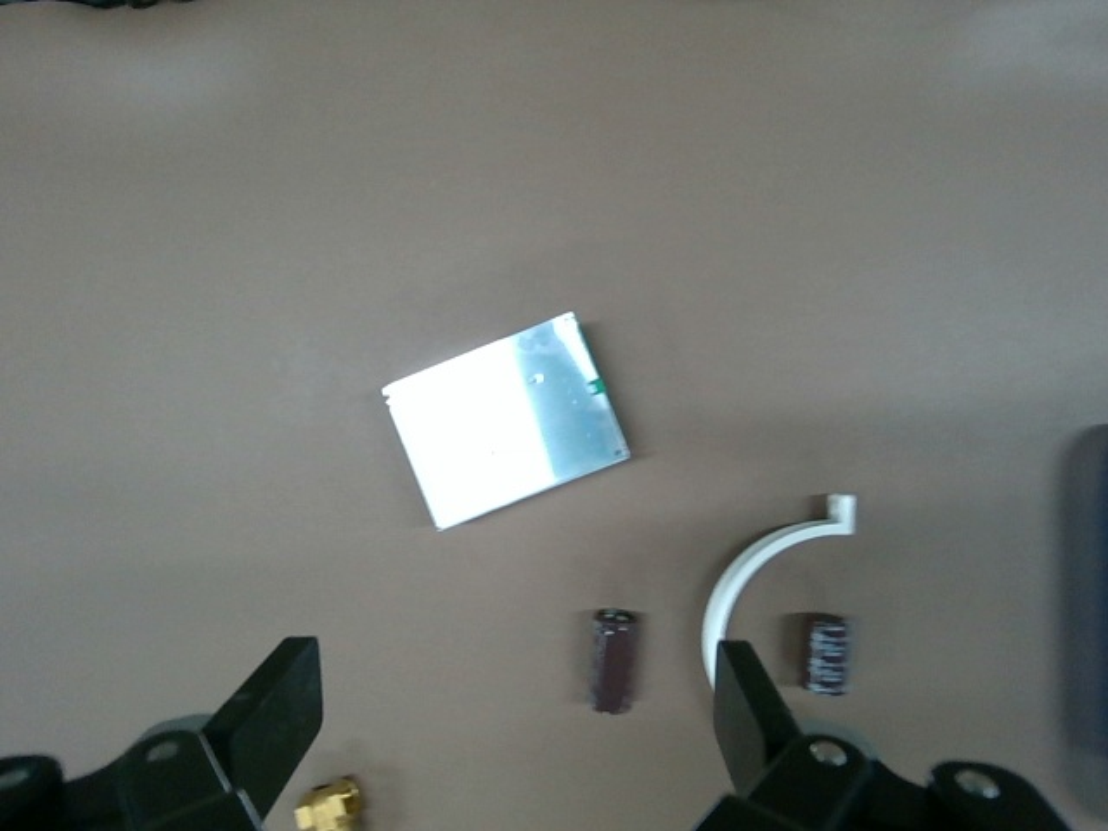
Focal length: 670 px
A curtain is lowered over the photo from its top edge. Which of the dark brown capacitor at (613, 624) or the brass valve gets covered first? The dark brown capacitor.
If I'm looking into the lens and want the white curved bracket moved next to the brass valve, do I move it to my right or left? Right.
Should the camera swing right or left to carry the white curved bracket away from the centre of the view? Left.
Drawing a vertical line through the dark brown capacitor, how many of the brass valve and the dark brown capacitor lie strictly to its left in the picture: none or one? One.
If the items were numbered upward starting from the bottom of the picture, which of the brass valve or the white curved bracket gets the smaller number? The brass valve.
